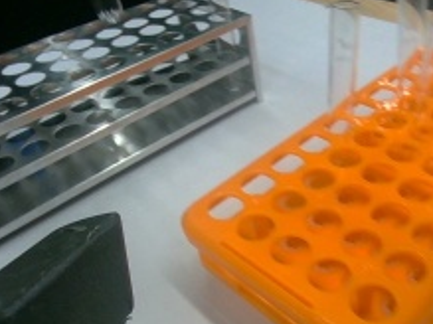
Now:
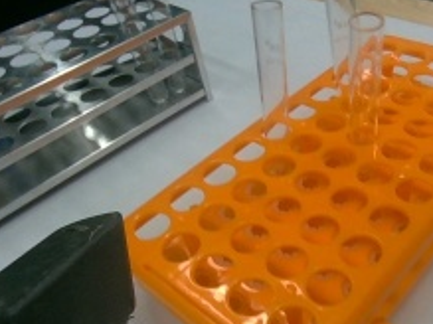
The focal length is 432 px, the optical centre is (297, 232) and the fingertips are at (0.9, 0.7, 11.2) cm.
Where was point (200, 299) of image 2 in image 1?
[278, 275]
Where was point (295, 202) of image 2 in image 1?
[364, 191]
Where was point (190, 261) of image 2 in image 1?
[266, 241]
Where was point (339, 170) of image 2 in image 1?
[404, 164]
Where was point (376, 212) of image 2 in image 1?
out of view
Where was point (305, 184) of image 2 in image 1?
[372, 175]
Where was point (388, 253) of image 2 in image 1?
out of view
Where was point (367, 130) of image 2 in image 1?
[430, 129]
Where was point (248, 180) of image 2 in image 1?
[315, 170]
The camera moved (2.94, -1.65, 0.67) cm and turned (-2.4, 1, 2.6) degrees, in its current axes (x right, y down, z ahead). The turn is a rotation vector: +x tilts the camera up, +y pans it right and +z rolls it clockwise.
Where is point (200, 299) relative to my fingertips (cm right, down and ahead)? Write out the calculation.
Match in image 1: (278, 275)
Lens distortion: small
Corrected for the turn = (278, 275) rotated by (2.4, -1, -2.6) degrees = (272, 258)
Shift in x = 272 - 200 = 72 px
Pixels from centre = 272 - 297 = -25 px
Depth = (focal length * move right - pixels from centre * move ahead) / shift = (432 * 2.94 - (-25) * 0.67) / 72 = (1270.08 - (-16.75)) / 72 = 1286.83 / 72 = 17.9 cm
Right of the camera = (x - centre x) * depth / focal length = (200 - 297) * 17.9 / 432 = -4.0 cm
Down from the camera = (y - centre y) * depth / focal length = (299 - 232) * 17.9 / 432 = 2.8 cm
From the fingertips = (right, down, depth) - fingertips = (-4.0, 2.8, 17.9) - (0.9, 0.7, 11.2) = (-4.9, 2.1, 6.7) cm
Would closing now pinch that exact spot? no
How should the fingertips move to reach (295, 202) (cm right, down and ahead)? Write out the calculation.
Match in image 1: (364, 191)
Lens distortion: small
Corrected for the turn = (364, 191) rotated by (2.4, -1, -2.6) degrees = (354, 170)
Shift in x = 354 - 295 = 59 px
Pixels from centre = 354 - 297 = 57 px
Depth = (focal length * move right - pixels from centre * move ahead) / shift = (432 * 2.94 - 57 * 0.67) / 59 = (1270.08 - 38.19) / 59 = 1231.89 / 59 = 20.9 cm
Right of the camera = (x - centre x) * depth / focal length = (295 - 297) * 20.9 / 432 = -0.1 cm
Down from the camera = (y - centre y) * depth / focal length = (202 - 232) * 20.9 / 432 = -1.5 cm
From the fingertips = (right, down, depth) - fingertips = (-0.1, -1.5, 20.9) - (0.9, 0.7, 11.2) = (-1.0, -2.2, 9.7) cm
Would closing now pinch that exact spot? no
